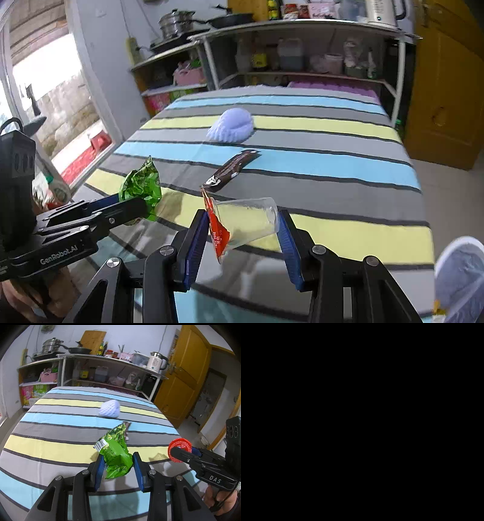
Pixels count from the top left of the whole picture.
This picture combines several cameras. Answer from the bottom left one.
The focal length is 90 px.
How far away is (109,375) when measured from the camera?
1121mm

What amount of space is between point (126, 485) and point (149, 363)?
105.3 centimetres

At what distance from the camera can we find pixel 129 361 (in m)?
0.82

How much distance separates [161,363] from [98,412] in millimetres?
964

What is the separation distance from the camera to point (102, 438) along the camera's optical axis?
121 millimetres

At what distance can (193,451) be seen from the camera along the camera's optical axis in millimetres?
143

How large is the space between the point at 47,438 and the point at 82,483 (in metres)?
0.17

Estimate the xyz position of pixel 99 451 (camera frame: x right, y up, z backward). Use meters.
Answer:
(-0.025, -0.027, -0.113)

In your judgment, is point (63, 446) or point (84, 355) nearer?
point (63, 446)

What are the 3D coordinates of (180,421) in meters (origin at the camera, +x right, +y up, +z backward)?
(1.121, 0.173, -1.449)

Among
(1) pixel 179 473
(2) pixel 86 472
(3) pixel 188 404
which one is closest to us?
(2) pixel 86 472

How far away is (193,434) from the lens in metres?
1.73

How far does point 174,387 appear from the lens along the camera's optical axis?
98.7 cm

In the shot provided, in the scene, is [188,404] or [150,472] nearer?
[150,472]

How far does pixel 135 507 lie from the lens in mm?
111

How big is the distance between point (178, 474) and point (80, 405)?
0.37m

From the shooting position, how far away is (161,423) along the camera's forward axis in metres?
0.36
